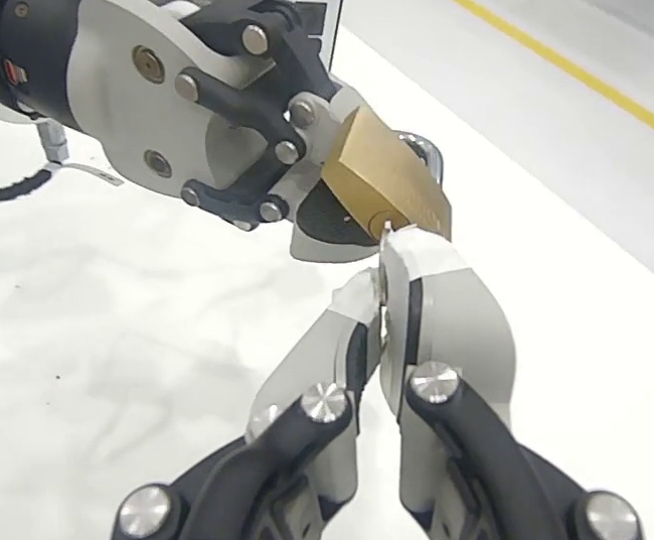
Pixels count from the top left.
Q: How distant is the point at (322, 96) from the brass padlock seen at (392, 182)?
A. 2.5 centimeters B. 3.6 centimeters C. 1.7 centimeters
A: B.
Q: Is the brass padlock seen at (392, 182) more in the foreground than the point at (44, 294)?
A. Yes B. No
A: A.
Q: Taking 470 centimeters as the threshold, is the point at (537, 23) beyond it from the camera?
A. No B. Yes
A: A.
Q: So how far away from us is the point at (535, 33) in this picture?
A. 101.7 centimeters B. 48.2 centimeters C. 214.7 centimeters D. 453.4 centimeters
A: C.
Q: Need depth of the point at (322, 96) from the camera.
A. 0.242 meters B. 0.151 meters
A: B.
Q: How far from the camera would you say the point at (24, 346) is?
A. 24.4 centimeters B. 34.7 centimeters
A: B.
